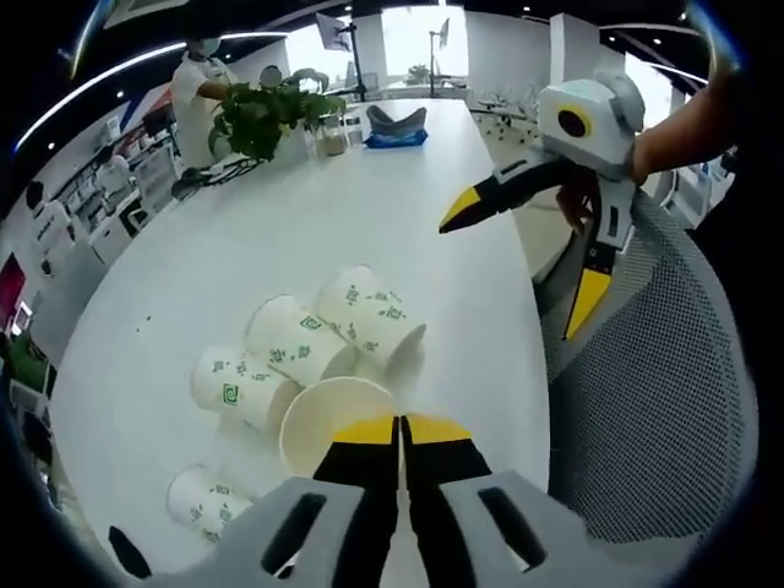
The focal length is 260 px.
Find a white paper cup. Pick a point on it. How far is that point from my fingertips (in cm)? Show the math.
Where the fingertips would meet: pixel (392, 393), depth ≈ 12.4 cm
White paper cup: pixel (355, 303), depth ≈ 21.6 cm
Forward = object depth − fingertip depth = 21.6 − 12.4 = 9.2 cm
Right of the fingertips ≈ -3.3 cm
Down from the fingertips ≈ -4.3 cm
Distance = √(forward² + right² + down²) = √(9.2² + (-3.3)² + (-4.3)²) = 10.7 cm
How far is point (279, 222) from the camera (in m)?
0.434
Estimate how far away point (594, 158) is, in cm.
12.9
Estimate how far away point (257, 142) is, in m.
0.531
